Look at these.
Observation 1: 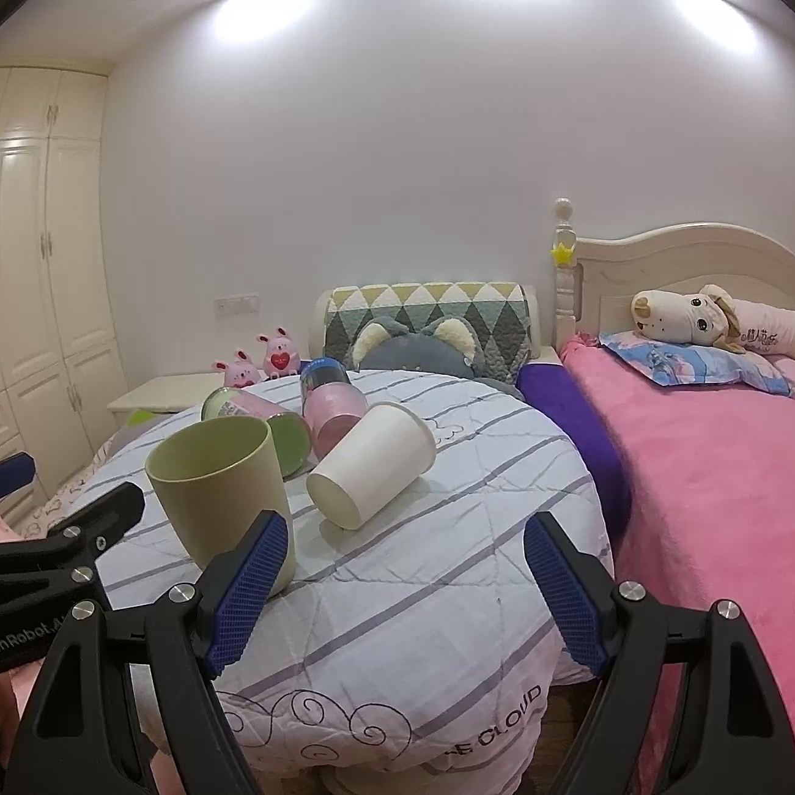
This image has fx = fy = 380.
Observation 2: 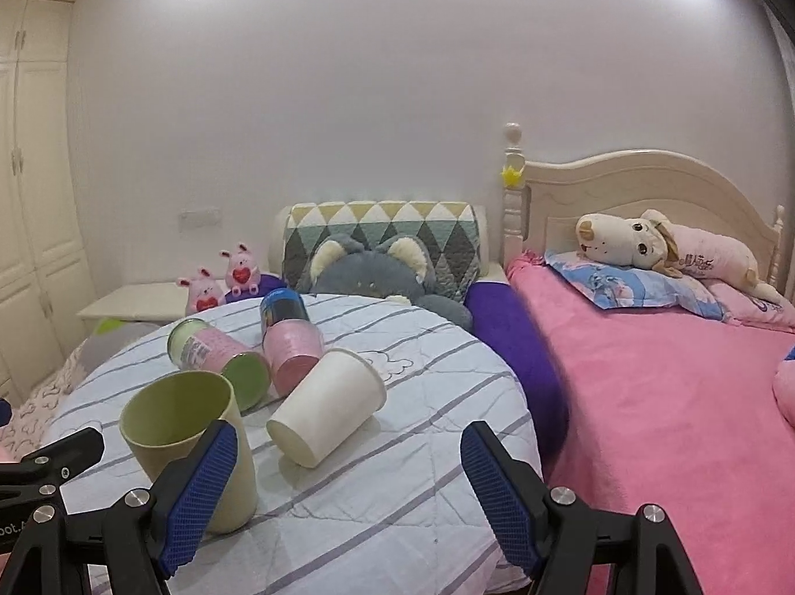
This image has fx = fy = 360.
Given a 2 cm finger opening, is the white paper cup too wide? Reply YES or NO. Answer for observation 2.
YES
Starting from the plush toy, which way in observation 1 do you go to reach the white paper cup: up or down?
down
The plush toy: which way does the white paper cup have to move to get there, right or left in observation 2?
right
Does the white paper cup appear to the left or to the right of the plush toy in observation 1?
left
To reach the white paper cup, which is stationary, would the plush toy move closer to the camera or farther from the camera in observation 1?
closer
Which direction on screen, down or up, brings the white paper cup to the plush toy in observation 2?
up
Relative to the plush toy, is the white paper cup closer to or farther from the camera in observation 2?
closer
